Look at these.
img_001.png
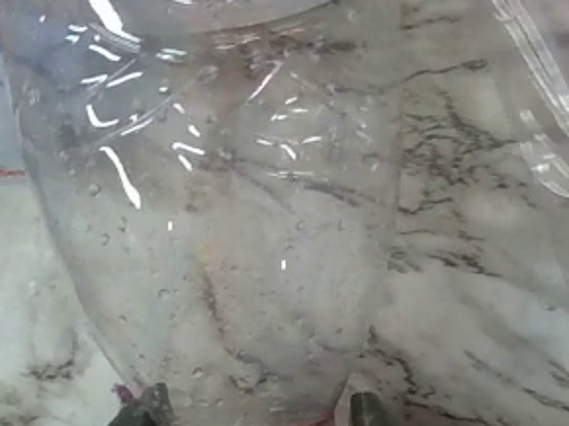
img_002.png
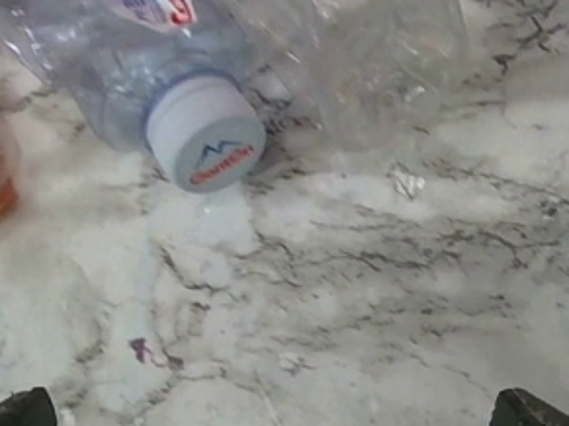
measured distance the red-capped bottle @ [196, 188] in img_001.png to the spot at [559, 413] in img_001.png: 3.1 inches.
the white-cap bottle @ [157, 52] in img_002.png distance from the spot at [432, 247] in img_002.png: 4.4 inches.
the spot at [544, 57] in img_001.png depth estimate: 5.4 inches.
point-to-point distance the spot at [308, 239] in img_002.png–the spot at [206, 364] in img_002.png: 2.3 inches.
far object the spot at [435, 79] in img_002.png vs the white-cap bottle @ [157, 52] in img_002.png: The white-cap bottle @ [157, 52] in img_002.png.
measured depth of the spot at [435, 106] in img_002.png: 9.0 inches.
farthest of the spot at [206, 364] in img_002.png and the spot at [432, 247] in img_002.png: The spot at [206, 364] in img_002.png.
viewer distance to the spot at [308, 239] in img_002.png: 9.7 inches.
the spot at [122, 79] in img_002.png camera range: 11.1 inches.
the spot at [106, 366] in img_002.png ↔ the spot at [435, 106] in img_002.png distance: 6.0 inches.
